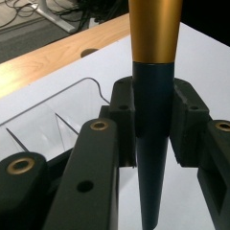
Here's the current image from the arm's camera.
| 3D distance between the blue shaft near (153, 144) and point (40, 129) (inches) | 5.2 |
| closer: the blue shaft near (153, 144) or point (40, 129) | blue shaft near (153, 144) |
| point (122, 97) z distance from camera (inches) | 3.7 |
| depth reading for point (202, 62) (inches) | 16.2 |
| point (117, 55) observed depth (inches) | 16.1 |
| point-to-point distance point (117, 55)–point (80, 145) (inches) | 14.3 |
